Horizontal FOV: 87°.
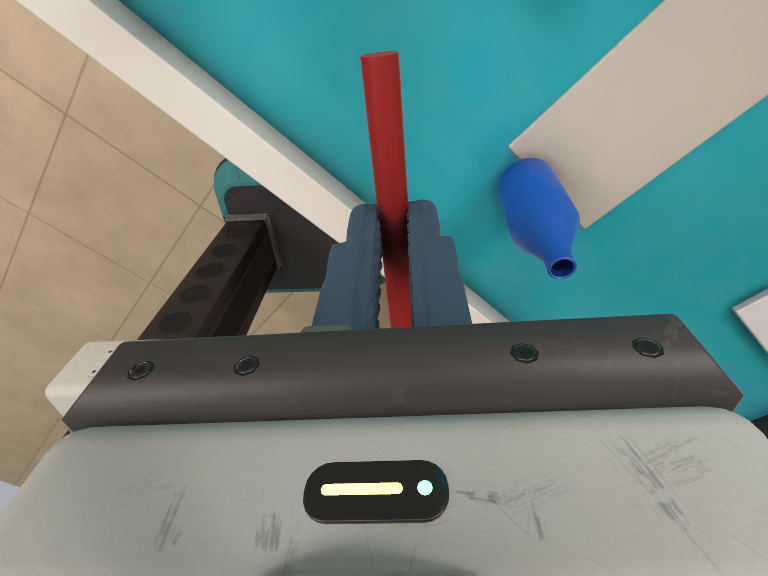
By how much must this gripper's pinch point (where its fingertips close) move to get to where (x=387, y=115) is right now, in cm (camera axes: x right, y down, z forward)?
(-0.3, -3.0, -3.3)

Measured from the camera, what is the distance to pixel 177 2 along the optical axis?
0.258 m

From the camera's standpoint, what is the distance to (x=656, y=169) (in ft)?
1.014

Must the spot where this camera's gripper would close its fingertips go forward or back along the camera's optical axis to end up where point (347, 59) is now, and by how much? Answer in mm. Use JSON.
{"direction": "forward", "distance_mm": 112}

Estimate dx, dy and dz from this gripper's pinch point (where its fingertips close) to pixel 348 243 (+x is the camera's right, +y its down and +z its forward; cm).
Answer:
(-1.6, 1.1, -3.0)

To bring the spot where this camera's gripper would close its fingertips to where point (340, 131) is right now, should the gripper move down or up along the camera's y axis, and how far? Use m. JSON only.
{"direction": "up", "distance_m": 0.092}

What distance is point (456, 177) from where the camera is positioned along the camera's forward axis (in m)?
0.321

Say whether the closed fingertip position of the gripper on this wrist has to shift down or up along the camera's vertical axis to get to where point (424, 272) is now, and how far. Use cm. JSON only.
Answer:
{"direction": "down", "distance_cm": 2.1}

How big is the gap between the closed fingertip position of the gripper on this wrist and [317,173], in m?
0.167

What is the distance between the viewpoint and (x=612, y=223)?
33.9cm

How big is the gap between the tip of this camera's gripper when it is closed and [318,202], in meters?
0.158

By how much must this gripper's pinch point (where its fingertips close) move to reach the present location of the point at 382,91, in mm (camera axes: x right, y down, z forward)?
(-5, -35, -38)

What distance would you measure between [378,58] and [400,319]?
0.336 feet

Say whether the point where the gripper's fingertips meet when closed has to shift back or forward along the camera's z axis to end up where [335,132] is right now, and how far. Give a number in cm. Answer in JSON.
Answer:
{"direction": "forward", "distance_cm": 14.1}

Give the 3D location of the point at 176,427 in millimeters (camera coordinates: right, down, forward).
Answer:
(-34, 23, 65)

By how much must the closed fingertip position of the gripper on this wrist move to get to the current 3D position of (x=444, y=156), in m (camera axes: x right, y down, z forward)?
(0.043, -0.076, 0.149)

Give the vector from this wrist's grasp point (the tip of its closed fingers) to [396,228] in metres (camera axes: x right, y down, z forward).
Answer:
(0.000, 0.003, -0.009)

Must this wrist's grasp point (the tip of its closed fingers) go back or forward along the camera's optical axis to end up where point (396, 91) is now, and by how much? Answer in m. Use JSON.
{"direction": "back", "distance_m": 0.036}
